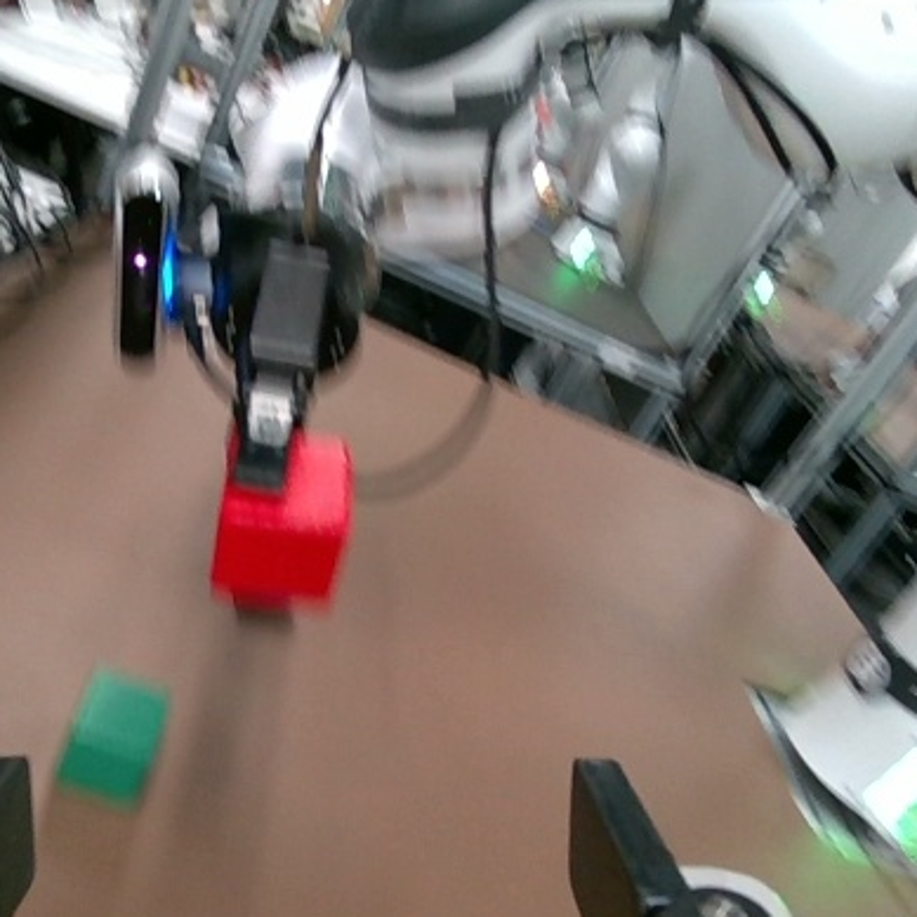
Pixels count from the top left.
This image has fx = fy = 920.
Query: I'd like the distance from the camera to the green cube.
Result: The depth is 53.5 cm.
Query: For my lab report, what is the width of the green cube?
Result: That'd be about 4.9 cm.
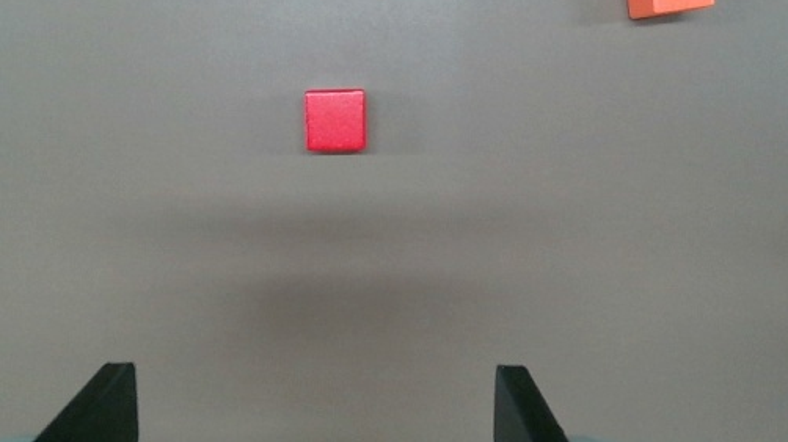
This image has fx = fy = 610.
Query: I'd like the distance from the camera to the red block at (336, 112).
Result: The depth is 50.2 cm.
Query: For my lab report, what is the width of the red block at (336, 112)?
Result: That'd be about 4.9 cm.
